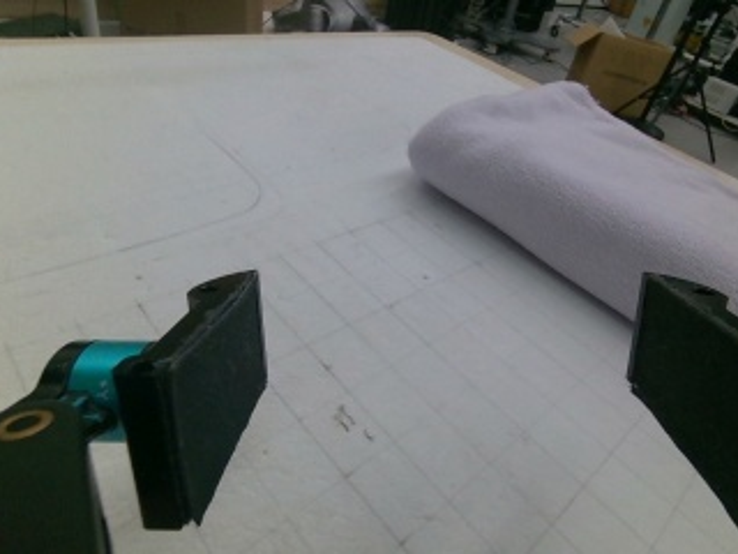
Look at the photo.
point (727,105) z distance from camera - 270.5 cm
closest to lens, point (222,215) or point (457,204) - point (222,215)
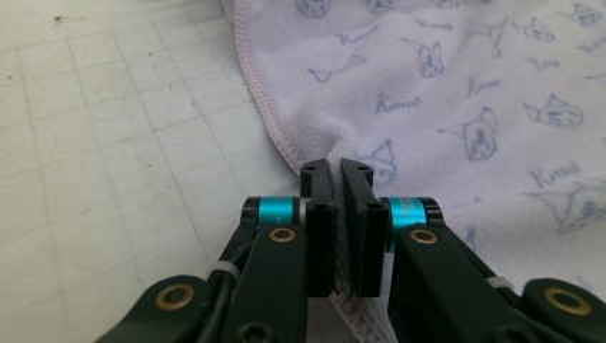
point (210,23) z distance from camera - 16.8 cm
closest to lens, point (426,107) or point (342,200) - point (342,200)
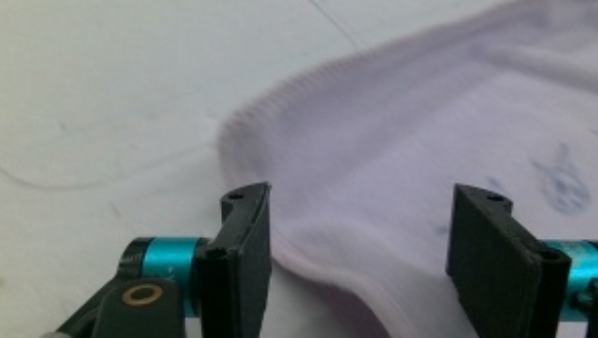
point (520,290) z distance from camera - 7.3 cm
